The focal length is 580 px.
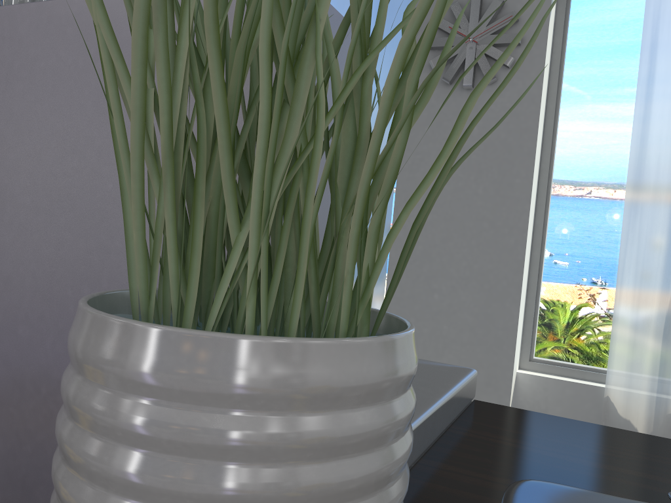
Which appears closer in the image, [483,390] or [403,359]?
[403,359]

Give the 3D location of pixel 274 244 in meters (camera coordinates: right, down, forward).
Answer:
(-0.03, 0.00, 0.25)

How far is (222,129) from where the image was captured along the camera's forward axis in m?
0.20

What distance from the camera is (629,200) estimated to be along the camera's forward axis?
116 inches

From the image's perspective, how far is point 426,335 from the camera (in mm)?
3263

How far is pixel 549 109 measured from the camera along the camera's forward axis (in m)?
3.26

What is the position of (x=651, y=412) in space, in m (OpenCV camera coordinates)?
(1.54, 0.79, 2.84)

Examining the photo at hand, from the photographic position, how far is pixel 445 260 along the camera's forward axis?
127 inches

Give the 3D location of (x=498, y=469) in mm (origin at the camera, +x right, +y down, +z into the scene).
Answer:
(213, 285, 758)

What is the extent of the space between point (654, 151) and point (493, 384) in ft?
4.71

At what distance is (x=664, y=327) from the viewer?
2.82 metres

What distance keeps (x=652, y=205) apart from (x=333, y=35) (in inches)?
115

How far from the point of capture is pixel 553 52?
3.25m

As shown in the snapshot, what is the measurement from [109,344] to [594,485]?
2.38 feet

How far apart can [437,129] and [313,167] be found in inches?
125

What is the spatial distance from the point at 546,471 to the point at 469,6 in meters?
2.97

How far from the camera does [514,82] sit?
309 centimetres

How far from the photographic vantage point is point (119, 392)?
0.19 m

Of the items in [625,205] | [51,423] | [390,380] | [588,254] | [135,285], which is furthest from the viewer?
[588,254]

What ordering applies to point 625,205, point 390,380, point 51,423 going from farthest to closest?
point 625,205
point 51,423
point 390,380

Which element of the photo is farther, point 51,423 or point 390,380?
point 51,423

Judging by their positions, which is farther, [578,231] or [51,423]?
[578,231]

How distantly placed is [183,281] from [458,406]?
2.74 ft
